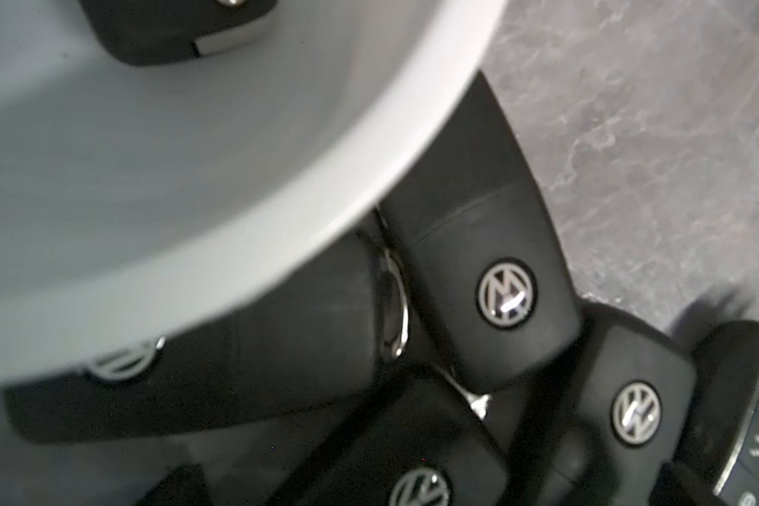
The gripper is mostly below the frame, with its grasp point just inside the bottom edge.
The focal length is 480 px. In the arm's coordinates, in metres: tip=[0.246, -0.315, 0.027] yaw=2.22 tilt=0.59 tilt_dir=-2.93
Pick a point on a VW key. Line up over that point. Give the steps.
VW key: pixel (413, 499)
Spot straight below the gripper: (439, 489)
Offset right in the picture ~ -0.006 m
Offset up in the picture ~ 0.001 m
Picture right, in the arm's axes = (cos(yaw), sin(yaw)) = (cos(2.22), sin(2.22)) = (-0.605, 0.797)
Picture up, in the arm's axes = (-sin(yaw), cos(yaw)) = (-0.797, -0.605)
Move = offset right * picture right + offset up * picture up = -0.006 * (-0.605, 0.797) + 0.001 * (-0.797, -0.605) = (0.003, -0.005) m
Goal = tip + move = (0.246, -0.315) + (0.003, -0.005) = (0.249, -0.320) m
Distance to move = sqrt(0.003**2 + (-0.005)**2) = 0.006 m
Lined up before moving (within 0.02 m)? 0.006 < 0.02, so yes
